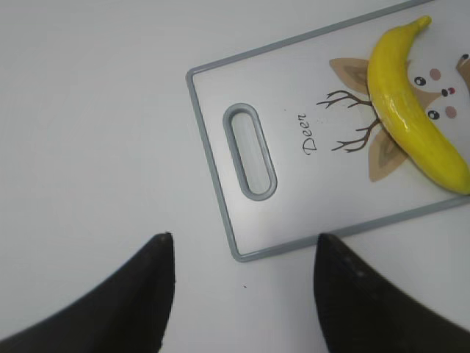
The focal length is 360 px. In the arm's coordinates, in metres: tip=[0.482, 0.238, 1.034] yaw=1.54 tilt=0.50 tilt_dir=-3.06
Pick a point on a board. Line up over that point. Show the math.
Board: pixel (220, 147)
Spot straight below the gripper: (254, 230)
Gap right in the image ≈ -0.038 m
Gap up in the image ≈ 0.091 m
Image right, in the arm's axes = (cos(yaw), sin(yaw)) = (cos(1.54), sin(1.54)) = (0.031, 1.000)
Image up, in the arm's axes = (-sin(yaw), cos(yaw)) = (-1.000, 0.031)
Move = gap right × image right + gap up × image up = -0.038 × (0.031, 1.000) + 0.091 × (-1.000, 0.031) = (-0.092, -0.035) m
Goal = tip + move = (0.482, 0.238) + (-0.092, -0.035) = (0.390, 0.203) m
Distance to move = √((-0.092)² + (-0.035)²) = 0.098 m
Lined up before moving (within 0.02 m)? 0.098 ≥ 0.02, so no
